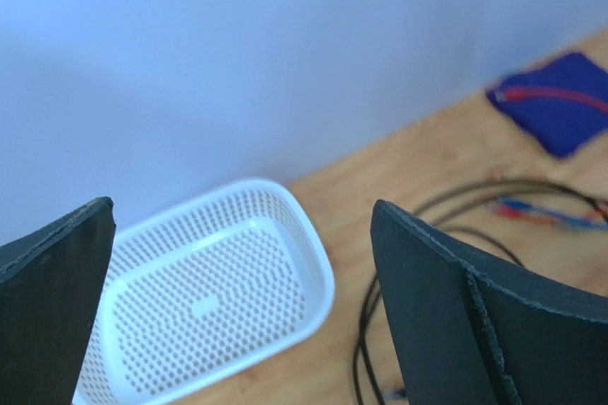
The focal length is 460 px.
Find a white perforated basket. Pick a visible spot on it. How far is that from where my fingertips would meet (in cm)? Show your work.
Where the fingertips would meet: pixel (241, 213), depth ≈ 14.9 cm
White perforated basket: pixel (220, 289), depth ≈ 63.0 cm
Forward = object depth - fingertip depth = 63.0 - 14.9 = 48.1 cm
Right of the fingertips ≈ -3.2 cm
Down from the fingertips ≈ 16.6 cm
Distance = √(forward² + right² + down²) = √(48.1² + (-3.2)² + 16.6²) = 51.0 cm
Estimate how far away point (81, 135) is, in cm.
51.9
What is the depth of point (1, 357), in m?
0.081
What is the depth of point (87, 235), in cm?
12.3
